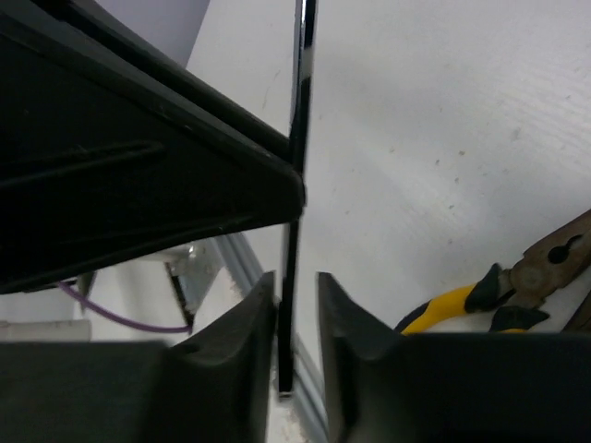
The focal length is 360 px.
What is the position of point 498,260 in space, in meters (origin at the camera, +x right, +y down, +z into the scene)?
(0.103, 0.019, 0.187)

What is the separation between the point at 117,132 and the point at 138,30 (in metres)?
0.572

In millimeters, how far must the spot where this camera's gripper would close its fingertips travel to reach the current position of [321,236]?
145

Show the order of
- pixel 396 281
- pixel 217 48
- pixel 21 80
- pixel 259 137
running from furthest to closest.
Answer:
1. pixel 217 48
2. pixel 396 281
3. pixel 259 137
4. pixel 21 80

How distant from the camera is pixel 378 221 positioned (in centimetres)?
25.0

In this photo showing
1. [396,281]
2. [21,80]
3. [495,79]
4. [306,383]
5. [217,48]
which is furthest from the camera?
[217,48]

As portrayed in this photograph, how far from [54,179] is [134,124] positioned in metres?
0.022

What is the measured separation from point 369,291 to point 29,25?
0.734 feet

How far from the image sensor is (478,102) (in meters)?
0.205

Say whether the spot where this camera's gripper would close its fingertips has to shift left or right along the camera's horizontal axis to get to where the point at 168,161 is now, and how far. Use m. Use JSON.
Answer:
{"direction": "left", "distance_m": 0.028}

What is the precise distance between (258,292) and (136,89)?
7.0cm

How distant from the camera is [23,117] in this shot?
0.248ft

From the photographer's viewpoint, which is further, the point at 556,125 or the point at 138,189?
the point at 556,125

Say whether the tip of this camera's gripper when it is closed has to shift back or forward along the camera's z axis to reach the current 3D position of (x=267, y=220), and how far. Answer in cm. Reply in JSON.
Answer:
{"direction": "back", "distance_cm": 5.5}

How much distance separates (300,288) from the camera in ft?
1.001

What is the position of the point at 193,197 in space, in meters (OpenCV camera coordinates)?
(-0.026, -0.007, 0.088)

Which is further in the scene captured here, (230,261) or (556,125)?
(230,261)

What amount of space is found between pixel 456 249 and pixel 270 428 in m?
0.155

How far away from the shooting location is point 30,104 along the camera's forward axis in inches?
2.94

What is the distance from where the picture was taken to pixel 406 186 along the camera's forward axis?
236mm

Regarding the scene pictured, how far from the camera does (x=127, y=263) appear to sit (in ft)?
2.207

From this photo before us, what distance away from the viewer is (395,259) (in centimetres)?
23.6

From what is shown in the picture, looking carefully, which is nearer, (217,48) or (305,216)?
(305,216)

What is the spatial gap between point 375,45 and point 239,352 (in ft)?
0.862

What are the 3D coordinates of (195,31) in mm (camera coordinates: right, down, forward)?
(-166, -305, 571)

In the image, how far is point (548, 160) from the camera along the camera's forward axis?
17.5 cm

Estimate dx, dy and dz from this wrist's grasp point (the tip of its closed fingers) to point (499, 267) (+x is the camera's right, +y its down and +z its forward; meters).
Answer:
(0.102, -0.002, 0.033)
